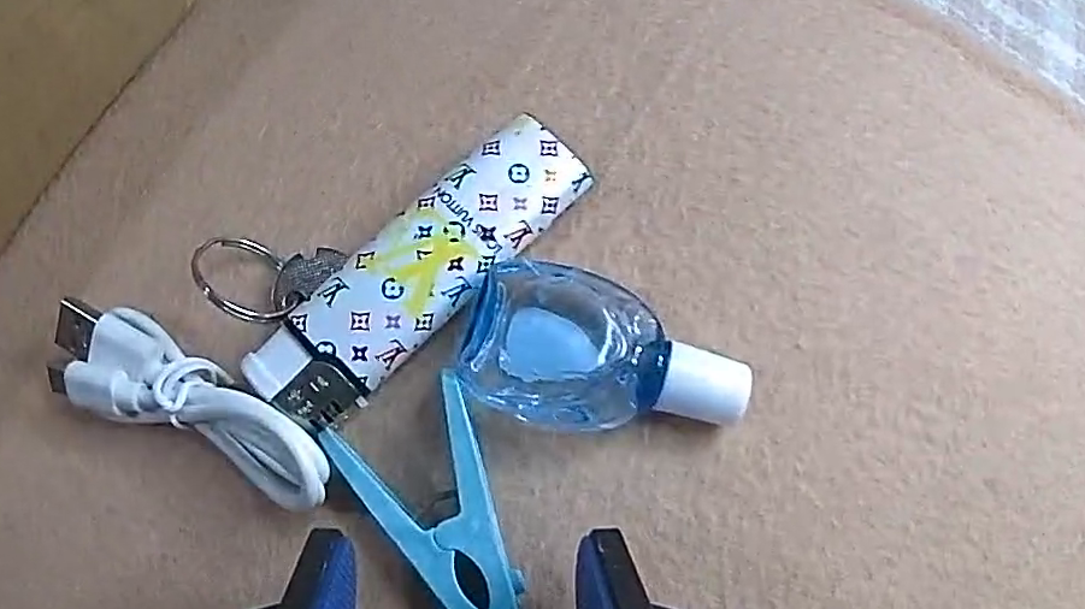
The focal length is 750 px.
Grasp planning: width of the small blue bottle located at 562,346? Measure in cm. 2.8 centimeters.
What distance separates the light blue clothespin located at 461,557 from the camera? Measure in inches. 5.2 inches.
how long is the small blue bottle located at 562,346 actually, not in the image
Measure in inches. 2.2 inches.
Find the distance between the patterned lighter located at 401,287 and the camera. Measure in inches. 5.8 inches.
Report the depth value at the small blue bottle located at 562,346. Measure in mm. 145 millimeters.
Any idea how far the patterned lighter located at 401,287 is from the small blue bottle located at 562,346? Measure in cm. 3.4 centimeters.
